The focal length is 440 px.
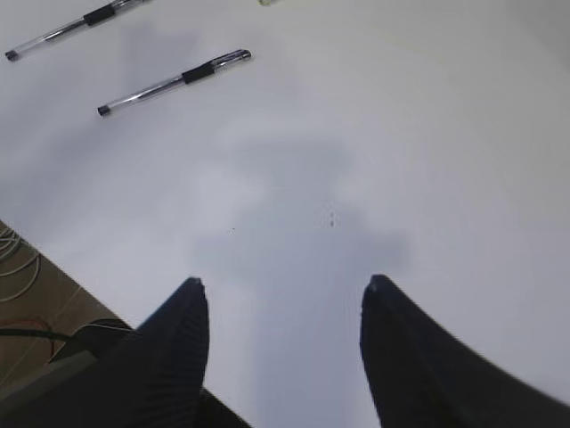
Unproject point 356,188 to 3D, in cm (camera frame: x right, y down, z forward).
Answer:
(6.0, -0.7, 37.3)

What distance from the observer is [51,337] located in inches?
42.16

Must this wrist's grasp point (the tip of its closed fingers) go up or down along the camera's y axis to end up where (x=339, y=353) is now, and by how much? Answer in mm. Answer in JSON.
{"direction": "down", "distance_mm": 91}

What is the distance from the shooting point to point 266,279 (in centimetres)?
35.0

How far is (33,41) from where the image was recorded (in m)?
0.443

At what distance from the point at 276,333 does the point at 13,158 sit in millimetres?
285

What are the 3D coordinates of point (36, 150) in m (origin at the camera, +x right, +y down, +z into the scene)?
(-0.228, -0.043, 0.402)

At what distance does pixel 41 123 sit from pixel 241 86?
0.190 m

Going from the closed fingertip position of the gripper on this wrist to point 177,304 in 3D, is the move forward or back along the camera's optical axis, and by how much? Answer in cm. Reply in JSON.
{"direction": "back", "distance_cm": 2.3}

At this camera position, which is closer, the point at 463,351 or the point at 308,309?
the point at 463,351

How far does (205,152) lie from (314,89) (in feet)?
0.387

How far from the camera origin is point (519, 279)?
34.0 centimetres

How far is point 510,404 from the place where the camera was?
64 millimetres

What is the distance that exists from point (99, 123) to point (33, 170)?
71 mm

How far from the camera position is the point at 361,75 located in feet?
1.354

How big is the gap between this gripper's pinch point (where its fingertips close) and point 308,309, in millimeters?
228

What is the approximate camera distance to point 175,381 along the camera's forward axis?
0.089m

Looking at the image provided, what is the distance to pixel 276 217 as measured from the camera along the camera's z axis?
1.206ft

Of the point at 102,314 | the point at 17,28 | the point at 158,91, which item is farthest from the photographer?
the point at 102,314

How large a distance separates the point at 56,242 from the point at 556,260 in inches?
15.91

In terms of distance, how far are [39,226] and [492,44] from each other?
1.449 feet

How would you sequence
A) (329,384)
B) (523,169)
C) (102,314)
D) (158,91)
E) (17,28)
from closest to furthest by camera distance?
(329,384) < (523,169) < (158,91) < (17,28) < (102,314)

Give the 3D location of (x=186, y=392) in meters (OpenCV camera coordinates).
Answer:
(-0.022, 0.043, 0.097)

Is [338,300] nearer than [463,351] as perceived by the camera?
No

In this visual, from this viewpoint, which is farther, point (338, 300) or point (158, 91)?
point (158, 91)

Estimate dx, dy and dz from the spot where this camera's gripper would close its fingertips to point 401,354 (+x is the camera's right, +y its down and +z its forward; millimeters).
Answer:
(24, 6, -34)

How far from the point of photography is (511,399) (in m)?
0.065
